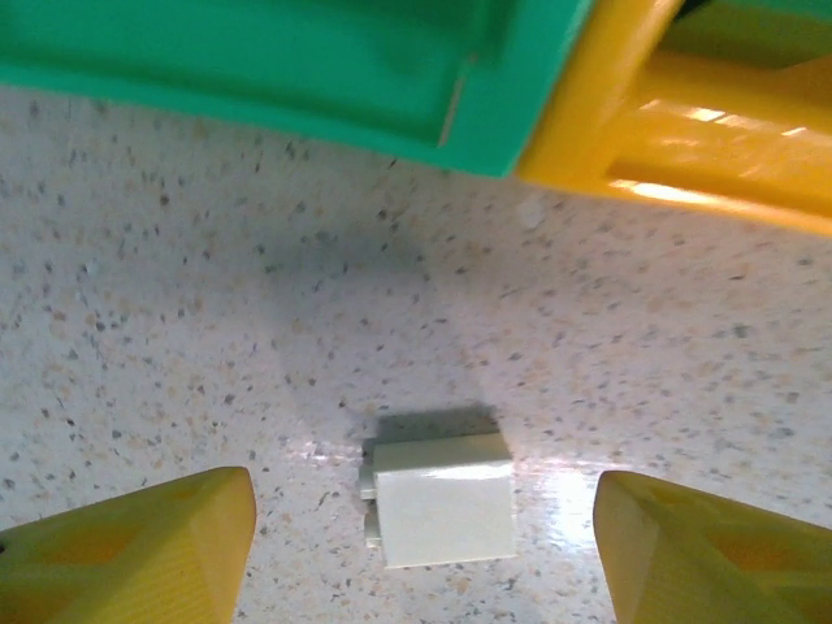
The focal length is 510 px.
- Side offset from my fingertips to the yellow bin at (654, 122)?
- 41 millimeters to the right
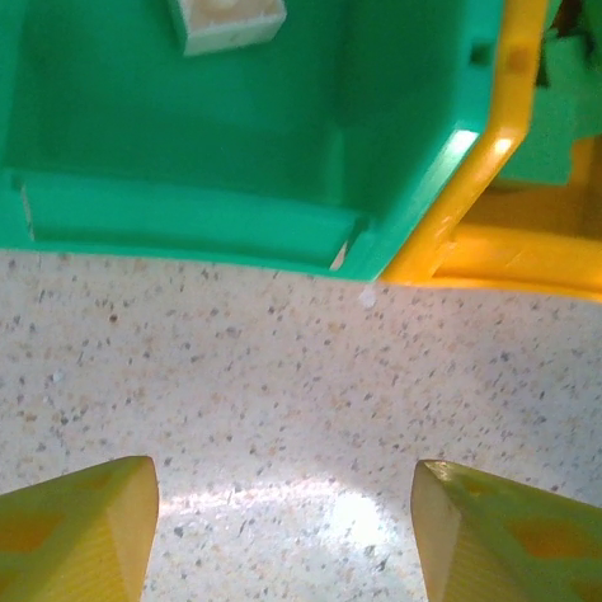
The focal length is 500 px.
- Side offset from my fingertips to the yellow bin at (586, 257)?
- 104 millimeters to the right
